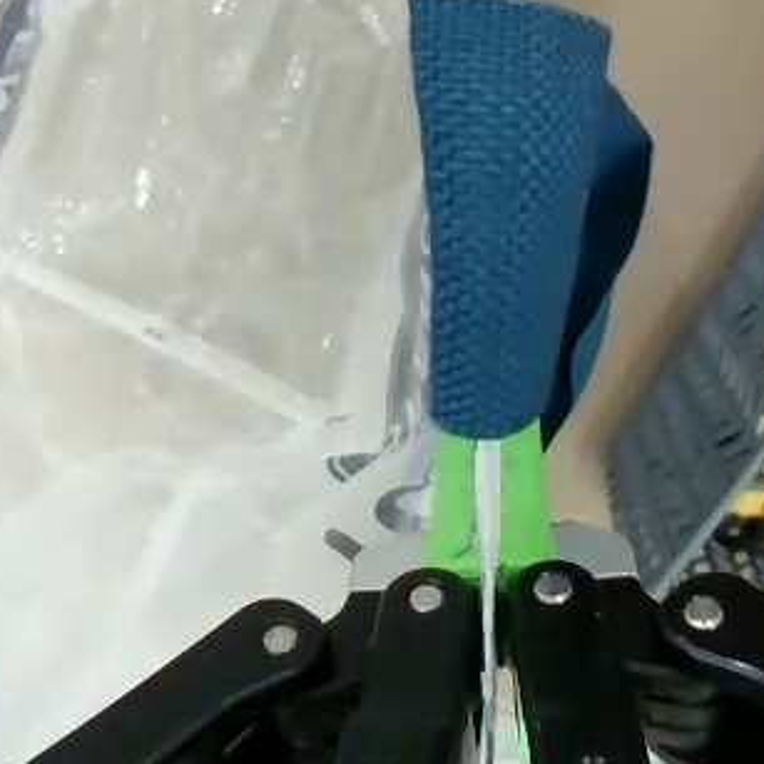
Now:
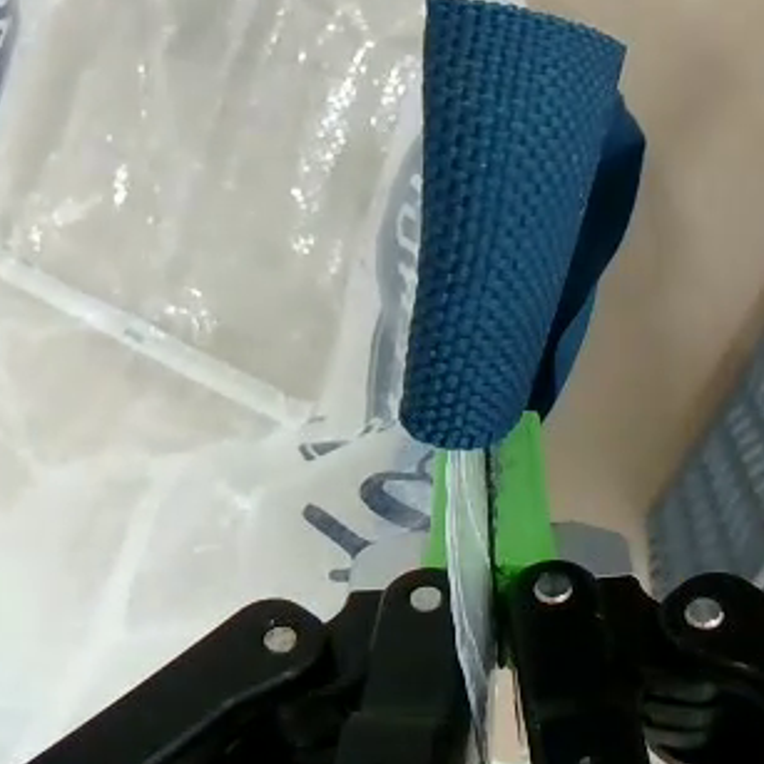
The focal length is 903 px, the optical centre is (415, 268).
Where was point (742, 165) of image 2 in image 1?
[693, 123]
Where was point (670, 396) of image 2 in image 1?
[625, 339]
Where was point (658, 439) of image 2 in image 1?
[614, 378]
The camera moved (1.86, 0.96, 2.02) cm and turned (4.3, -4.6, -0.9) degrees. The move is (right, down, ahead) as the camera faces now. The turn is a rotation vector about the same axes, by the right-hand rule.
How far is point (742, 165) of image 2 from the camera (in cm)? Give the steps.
In image 1: (693, 123)
Lens distortion: too large to triangulate
Estimated depth ≈ 35.7 cm
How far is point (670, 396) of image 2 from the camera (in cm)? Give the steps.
In image 1: (625, 339)
Lens distortion: too large to triangulate
Estimated depth ≈ 37.8 cm
